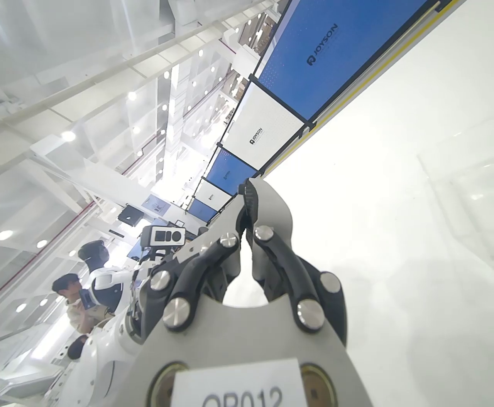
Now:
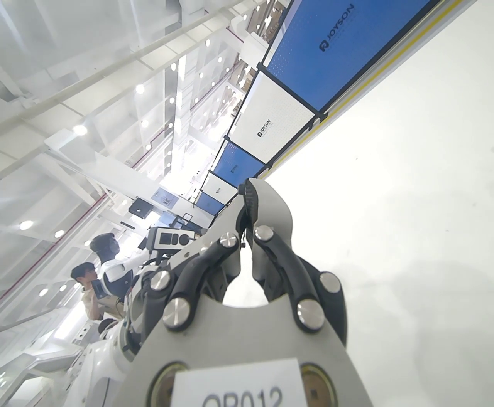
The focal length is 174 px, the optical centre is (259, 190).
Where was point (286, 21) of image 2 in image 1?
[277, 34]
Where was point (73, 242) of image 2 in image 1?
[57, 252]
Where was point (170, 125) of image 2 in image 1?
[163, 131]
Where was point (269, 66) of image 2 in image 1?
[261, 77]
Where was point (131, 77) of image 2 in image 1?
[123, 84]
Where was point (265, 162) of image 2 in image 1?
[258, 169]
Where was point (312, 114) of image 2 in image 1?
[302, 123]
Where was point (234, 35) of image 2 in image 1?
[226, 47]
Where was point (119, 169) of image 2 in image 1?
[108, 175]
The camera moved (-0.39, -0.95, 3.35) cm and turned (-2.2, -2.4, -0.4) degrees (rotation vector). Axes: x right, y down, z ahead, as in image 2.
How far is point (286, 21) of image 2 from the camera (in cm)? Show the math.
Match in image 1: (277, 34)
Lens distortion: small
With the camera's turn undone = (277, 34) rotated by (2.2, 2.4, 0.4) degrees = (286, 21)
Disparity in x = 286 − 286 = 0 px, too small to triangulate
Estimated depth ≈ 140.1 cm
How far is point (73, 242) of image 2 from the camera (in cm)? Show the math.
Match in image 1: (57, 252)
Lens distortion: small
With the camera's turn undone = (57, 252) rotated by (2.2, 2.4, 0.4) degrees = (75, 241)
Disparity in x = 75 − 73 = 2 px, too small to triangulate
Estimated depth ≈ 392.7 cm
